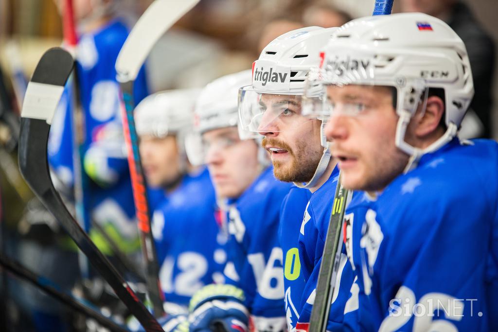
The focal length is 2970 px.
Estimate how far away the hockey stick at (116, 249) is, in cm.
662.9
